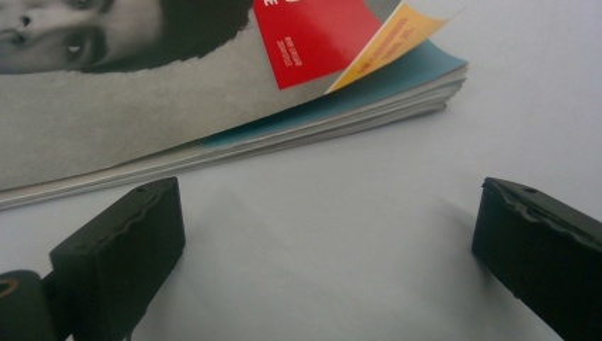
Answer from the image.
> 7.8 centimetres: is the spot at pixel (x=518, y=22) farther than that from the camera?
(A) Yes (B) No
A
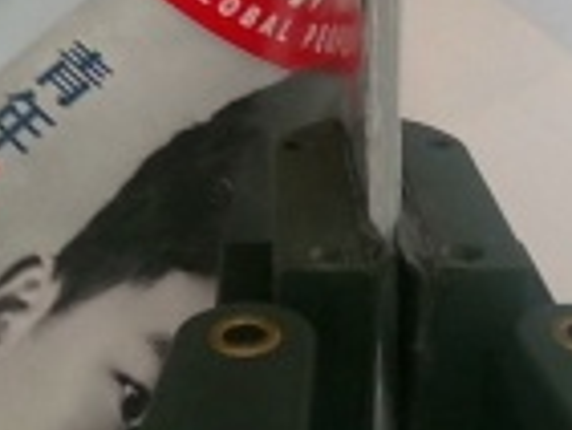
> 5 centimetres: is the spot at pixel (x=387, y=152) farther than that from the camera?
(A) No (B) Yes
B
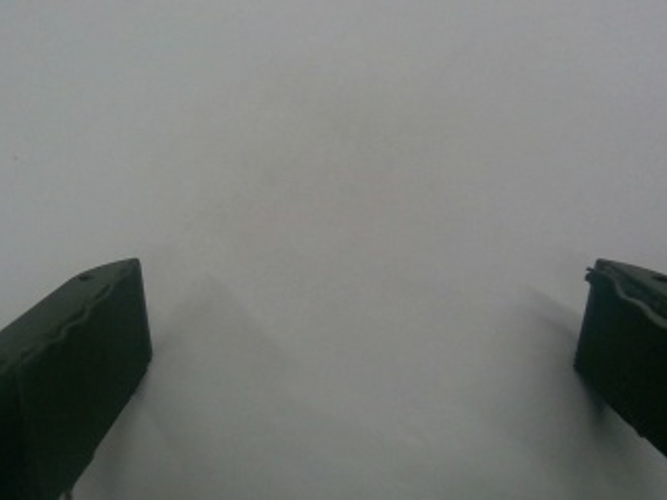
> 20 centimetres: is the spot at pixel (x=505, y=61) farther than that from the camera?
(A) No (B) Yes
A
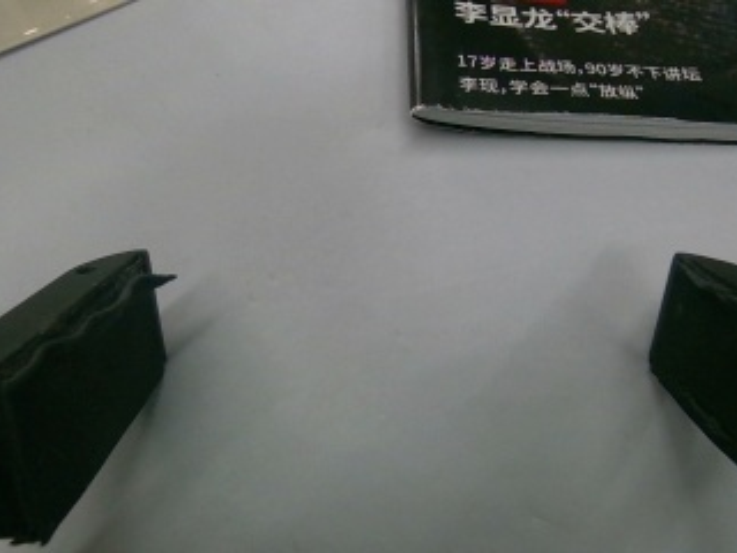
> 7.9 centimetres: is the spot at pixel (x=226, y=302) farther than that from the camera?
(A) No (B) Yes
B
